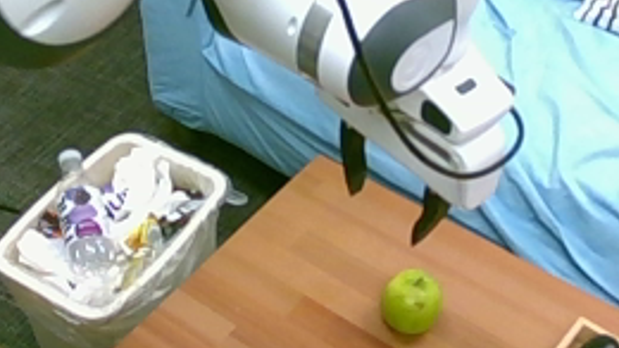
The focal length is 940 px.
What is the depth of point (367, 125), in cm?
85.8
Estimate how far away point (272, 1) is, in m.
0.674
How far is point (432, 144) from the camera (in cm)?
79.8
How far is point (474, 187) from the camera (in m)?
0.779
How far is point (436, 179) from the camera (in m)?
0.812
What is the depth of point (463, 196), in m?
0.792
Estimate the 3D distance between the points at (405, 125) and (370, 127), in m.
0.049
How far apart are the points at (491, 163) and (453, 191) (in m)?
0.043
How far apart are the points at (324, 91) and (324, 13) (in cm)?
24.2
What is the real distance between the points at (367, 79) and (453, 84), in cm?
12.6
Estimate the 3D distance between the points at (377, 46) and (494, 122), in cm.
17.6
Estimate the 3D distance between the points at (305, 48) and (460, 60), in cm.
15.8
